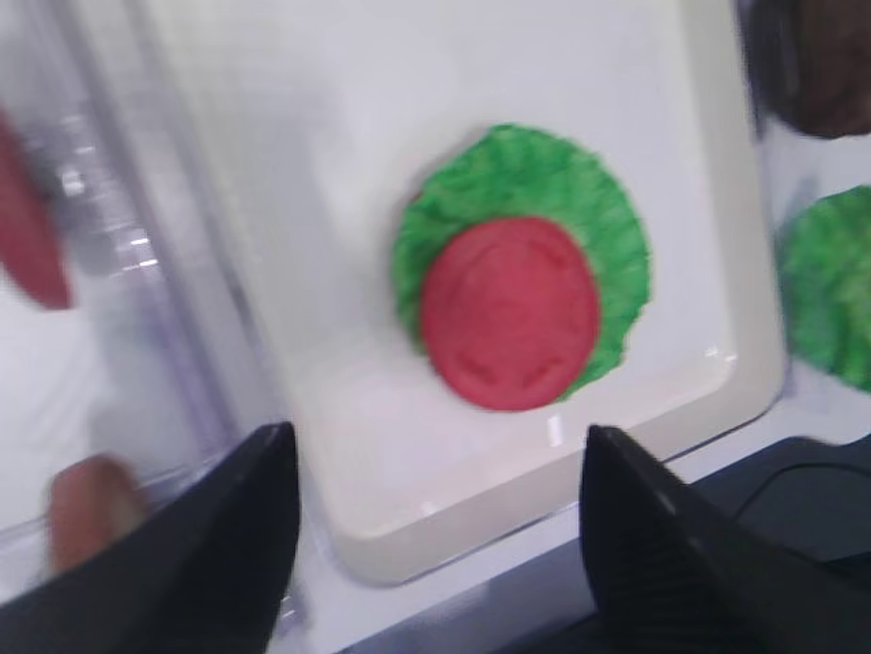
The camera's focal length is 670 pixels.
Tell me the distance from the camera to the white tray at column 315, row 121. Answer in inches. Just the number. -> 9.9
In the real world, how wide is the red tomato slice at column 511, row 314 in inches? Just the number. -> 2.9
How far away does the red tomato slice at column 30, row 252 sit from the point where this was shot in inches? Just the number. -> 6.4
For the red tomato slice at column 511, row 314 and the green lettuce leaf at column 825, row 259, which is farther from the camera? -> green lettuce leaf
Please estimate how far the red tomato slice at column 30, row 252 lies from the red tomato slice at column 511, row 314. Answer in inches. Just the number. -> 6.1
